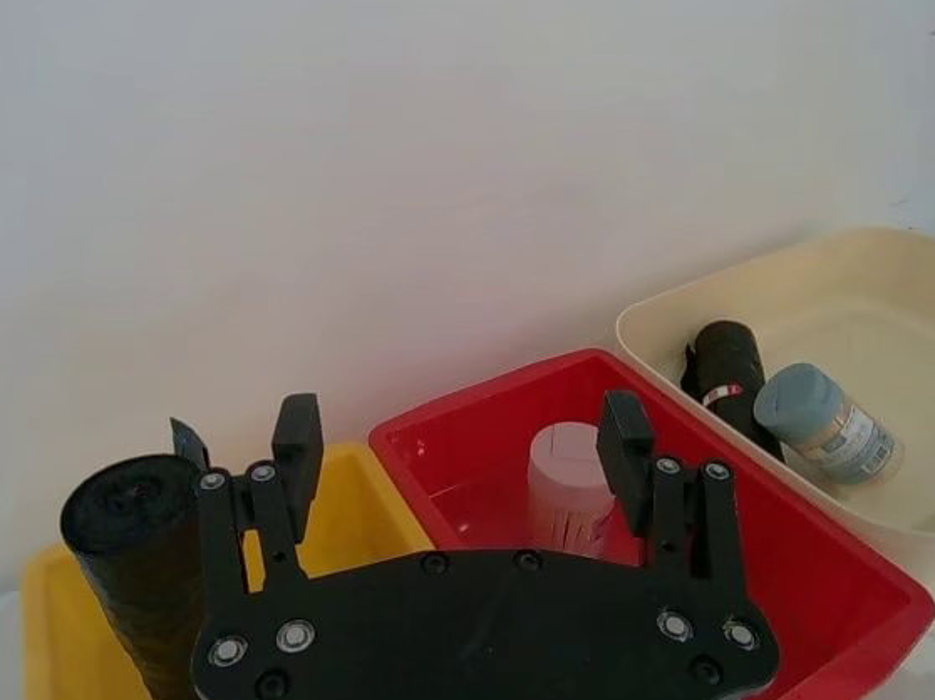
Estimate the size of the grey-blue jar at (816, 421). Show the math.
Real size ≈ 10.4 cm
Edges: (771, 380), (878, 477)
Apparent size = √((878 - 771)² + (477 - 380)²) = 144 px
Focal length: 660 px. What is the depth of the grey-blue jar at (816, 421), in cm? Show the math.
Depth = focal length · real size / apparent size = 660 · 10.4 / 144 = 47.7 cm
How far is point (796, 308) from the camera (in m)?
0.645
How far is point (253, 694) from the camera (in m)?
0.101
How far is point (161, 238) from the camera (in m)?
0.339
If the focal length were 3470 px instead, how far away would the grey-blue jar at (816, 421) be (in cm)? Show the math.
Depth = focal length · real size / apparent size = 3470 · 10.4 / 144 = 250.6 cm
